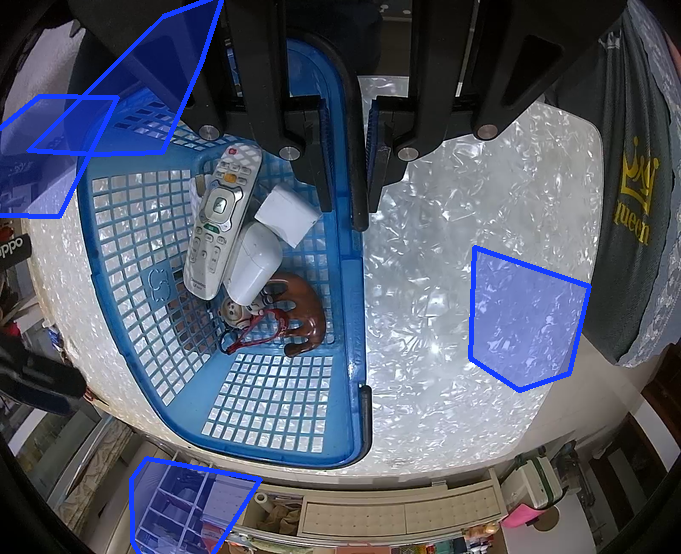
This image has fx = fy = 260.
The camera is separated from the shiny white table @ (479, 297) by 0.256 m.
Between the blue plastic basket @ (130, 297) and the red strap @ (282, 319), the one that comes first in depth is the blue plastic basket.
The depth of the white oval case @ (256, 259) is 0.205 m.
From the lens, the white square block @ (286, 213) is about 0.206 m away.
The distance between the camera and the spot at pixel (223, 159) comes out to 0.196 m.
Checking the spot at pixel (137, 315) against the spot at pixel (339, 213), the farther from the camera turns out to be the spot at pixel (137, 315).
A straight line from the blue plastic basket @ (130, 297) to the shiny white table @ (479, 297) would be 0.332 m long.
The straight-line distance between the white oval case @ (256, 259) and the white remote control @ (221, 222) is 0.045 m.
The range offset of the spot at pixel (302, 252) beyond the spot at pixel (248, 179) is 0.048 m.
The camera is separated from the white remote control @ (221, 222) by 0.200 m.
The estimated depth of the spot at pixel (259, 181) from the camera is 0.220 m.
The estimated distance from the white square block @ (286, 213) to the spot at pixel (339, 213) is 0.116 m.
